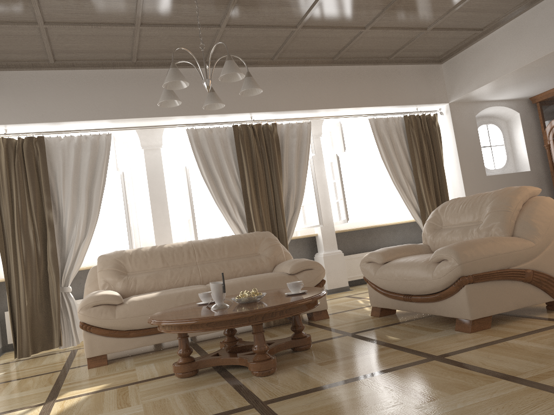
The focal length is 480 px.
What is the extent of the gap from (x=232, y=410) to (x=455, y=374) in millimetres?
1052

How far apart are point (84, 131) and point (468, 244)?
399 cm

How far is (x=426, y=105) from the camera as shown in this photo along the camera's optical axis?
6493 millimetres

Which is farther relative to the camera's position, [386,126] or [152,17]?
[386,126]

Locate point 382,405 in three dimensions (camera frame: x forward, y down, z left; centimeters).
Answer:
(199, 82, -44)

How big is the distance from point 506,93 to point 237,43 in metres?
3.80

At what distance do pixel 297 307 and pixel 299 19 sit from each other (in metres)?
3.14

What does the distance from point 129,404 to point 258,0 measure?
3.43 meters

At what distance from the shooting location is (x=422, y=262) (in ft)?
11.2

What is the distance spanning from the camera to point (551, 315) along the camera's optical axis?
3161 mm

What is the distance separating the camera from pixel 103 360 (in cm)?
371

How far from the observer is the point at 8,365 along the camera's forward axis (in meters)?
4.37

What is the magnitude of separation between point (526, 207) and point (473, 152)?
3.40m

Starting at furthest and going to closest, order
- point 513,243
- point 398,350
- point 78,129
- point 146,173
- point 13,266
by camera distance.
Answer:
point 146,173 > point 78,129 > point 13,266 > point 513,243 > point 398,350

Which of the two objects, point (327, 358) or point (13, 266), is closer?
point (327, 358)

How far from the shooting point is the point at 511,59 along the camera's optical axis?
217 inches

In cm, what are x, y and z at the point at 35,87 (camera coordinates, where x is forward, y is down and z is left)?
(489, -122, 246)

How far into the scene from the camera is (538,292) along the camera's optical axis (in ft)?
10.5

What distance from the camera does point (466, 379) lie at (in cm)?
215

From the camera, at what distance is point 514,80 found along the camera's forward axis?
5.93 metres

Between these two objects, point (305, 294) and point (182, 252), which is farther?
point (182, 252)

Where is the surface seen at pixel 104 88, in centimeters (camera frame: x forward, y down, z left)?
(511, -127, 184)

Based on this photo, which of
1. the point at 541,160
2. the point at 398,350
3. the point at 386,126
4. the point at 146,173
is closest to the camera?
the point at 398,350
